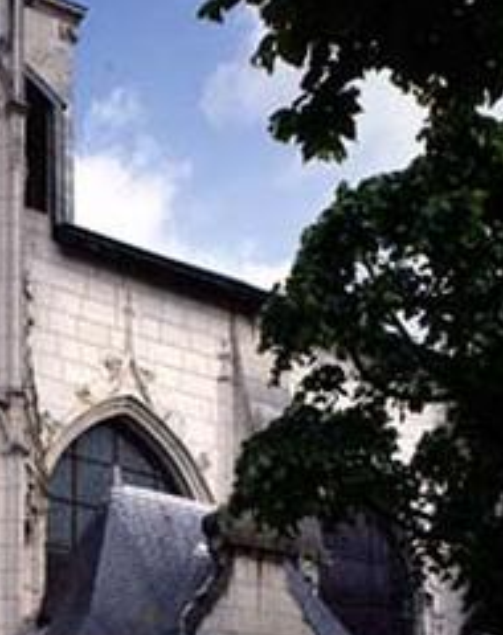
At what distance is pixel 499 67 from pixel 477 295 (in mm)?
7800

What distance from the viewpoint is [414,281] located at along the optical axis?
52.5 ft

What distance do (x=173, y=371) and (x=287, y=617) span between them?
3871 millimetres

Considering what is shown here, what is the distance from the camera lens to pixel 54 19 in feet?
84.2

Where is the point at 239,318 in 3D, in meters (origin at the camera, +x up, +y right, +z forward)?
(-0.02, -0.15, 23.42)

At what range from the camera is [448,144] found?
14.8 meters

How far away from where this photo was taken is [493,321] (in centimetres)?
1531

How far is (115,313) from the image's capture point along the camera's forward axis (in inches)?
858

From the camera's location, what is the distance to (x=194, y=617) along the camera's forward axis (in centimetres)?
1869

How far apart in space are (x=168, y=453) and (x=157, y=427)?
369 millimetres

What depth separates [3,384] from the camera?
60.0 ft

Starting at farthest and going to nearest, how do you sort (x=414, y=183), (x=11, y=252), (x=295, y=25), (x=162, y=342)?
1. (x=162, y=342)
2. (x=11, y=252)
3. (x=414, y=183)
4. (x=295, y=25)

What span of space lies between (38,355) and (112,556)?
2.85 m

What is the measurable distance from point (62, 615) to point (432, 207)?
572 centimetres

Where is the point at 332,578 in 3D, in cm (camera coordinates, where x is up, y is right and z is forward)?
(-336, 104, 2386)

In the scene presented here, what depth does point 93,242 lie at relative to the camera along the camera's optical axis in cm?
2141

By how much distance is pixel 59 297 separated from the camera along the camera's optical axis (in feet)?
69.3

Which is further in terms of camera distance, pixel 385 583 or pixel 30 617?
pixel 385 583

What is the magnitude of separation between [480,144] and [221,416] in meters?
8.32

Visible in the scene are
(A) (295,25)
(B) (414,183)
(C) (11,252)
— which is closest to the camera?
(A) (295,25)

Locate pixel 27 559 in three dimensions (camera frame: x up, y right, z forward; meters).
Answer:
(-2.41, -2.22, 18.27)

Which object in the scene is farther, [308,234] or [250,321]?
[250,321]

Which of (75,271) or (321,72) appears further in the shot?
(75,271)
